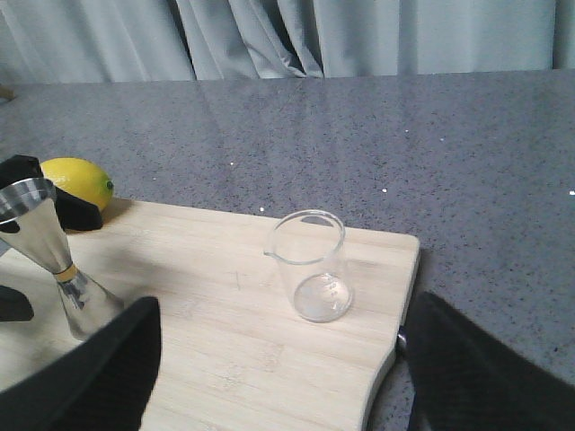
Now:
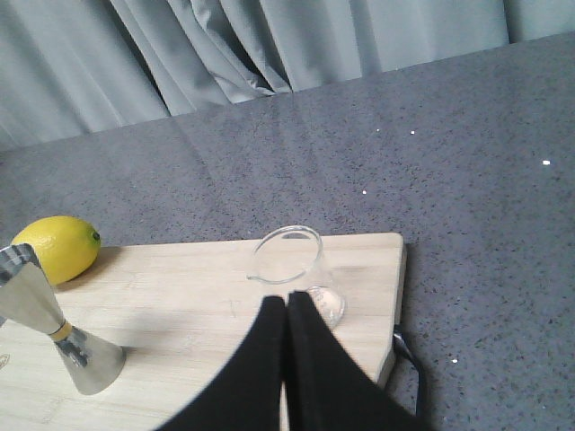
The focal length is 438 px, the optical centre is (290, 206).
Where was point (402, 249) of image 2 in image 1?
[417, 253]
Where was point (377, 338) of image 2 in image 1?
[381, 336]
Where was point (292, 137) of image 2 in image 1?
[318, 123]
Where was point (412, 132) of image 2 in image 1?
[441, 139]
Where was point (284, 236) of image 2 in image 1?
[305, 219]
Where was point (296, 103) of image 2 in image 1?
[326, 90]
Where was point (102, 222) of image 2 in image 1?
[114, 172]
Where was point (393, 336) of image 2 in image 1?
[398, 336]
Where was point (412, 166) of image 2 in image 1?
[437, 173]
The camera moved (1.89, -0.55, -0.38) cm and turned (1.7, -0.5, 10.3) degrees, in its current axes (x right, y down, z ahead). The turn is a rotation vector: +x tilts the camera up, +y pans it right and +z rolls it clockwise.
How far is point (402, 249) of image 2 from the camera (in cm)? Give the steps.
Match in image 1: (417, 253)
Lens distortion: small
Without the rotation = (417, 253) rotated by (-1.7, 0.5, -10.3) degrees = (429, 242)
Parallax in x = 429 - 402 = 27 px
Pixels from centre = 429 - 290 = 139 px
Depth = (focal length * move right - pixels from centre * move ahead) / parallax = (438 * 1.89 - 139 * (-0.38)) / 27 = (827.82 - (-52.82)) / 27 = 880.64 / 27 = 32.6 cm
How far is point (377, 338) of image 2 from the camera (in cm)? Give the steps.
Match in image 1: (381, 336)
Lens distortion: small
Without the rotation = (381, 336) rotated by (-1.7, 0.5, -10.3) degrees = (409, 331)
Parallax in x = 409 - 377 = 32 px
Pixels from centre = 409 - 290 = 119 px
Depth = (focal length * move right - pixels from centre * move ahead) / parallax = (438 * 1.89 - 119 * (-0.38)) / 32 = (827.82 - (-45.22)) / 32 = 873.04 / 32 = 27.3 cm
